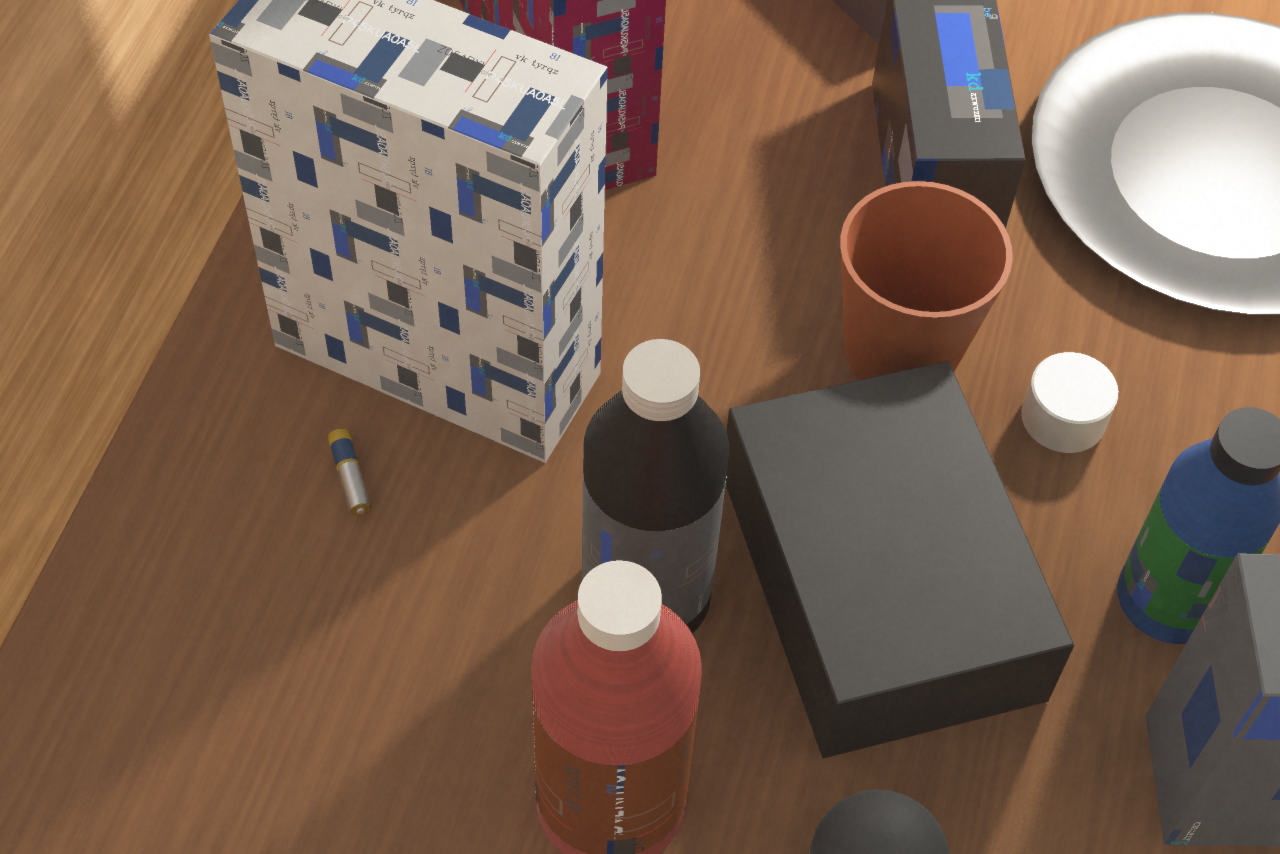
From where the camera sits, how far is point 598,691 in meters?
0.733

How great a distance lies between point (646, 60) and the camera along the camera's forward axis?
0.984m

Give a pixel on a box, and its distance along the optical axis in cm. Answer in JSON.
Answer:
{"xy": [424, 204], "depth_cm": 83.6}

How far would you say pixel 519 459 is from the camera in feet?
3.159

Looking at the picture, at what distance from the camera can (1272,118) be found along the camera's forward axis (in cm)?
109.3

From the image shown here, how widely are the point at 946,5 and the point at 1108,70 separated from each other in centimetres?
12.2

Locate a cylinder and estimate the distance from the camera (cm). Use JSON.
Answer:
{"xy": [1069, 402], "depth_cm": 95.7}

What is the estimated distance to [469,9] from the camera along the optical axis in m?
1.108

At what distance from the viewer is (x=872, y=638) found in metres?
0.851

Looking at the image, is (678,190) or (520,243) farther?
(678,190)

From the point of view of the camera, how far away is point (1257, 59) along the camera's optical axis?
3.631 ft

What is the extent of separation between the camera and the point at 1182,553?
0.861 meters

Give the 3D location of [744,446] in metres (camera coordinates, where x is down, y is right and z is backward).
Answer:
(0.009, 0.047, -0.903)

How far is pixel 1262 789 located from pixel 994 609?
131mm

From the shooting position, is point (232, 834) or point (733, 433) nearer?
point (232, 834)

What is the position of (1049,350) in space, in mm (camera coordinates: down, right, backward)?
(-39, 206, -1008)

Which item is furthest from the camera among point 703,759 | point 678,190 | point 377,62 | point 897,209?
point 678,190

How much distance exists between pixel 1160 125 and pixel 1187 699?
14.94 inches

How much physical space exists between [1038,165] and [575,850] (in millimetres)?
448
